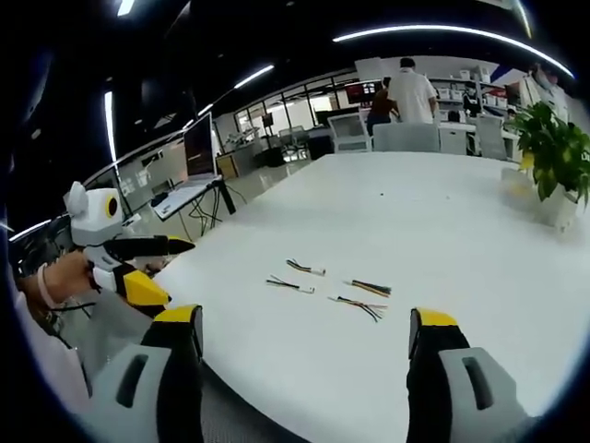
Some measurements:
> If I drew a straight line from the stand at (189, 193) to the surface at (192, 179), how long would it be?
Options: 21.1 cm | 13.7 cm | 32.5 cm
21.1 cm
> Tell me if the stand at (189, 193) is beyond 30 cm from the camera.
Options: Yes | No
Yes
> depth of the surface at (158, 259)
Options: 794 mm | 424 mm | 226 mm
226 mm
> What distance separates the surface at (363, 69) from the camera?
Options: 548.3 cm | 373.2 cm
373.2 cm
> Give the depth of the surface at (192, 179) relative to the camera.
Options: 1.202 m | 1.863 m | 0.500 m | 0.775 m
0.775 m
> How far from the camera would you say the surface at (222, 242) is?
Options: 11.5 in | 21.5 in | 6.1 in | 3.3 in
21.5 in
